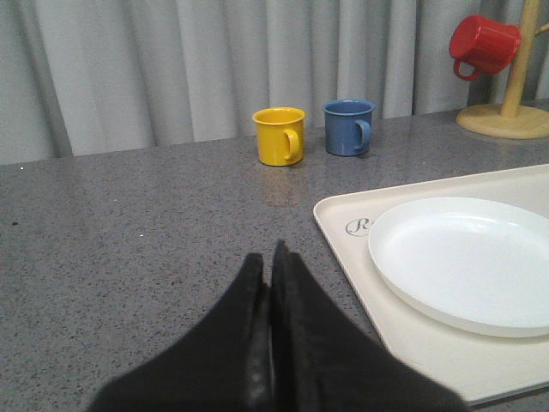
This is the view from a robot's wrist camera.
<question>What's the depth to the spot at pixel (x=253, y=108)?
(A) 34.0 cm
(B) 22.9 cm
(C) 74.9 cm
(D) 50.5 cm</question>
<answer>C</answer>
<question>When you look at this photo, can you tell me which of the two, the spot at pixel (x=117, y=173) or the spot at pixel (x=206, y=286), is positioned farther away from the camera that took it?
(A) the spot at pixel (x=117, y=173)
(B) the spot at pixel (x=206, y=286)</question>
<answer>A</answer>
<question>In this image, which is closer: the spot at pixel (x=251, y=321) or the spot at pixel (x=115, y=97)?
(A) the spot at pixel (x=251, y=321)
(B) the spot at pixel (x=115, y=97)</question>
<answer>A</answer>
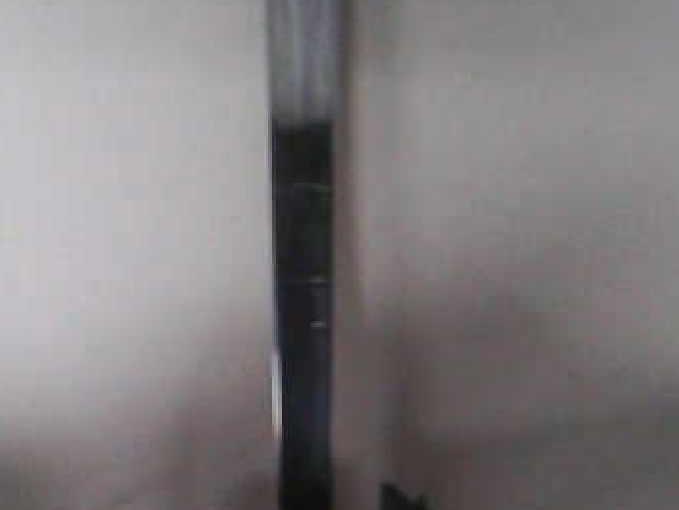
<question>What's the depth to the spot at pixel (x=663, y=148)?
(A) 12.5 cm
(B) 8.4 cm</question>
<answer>A</answer>
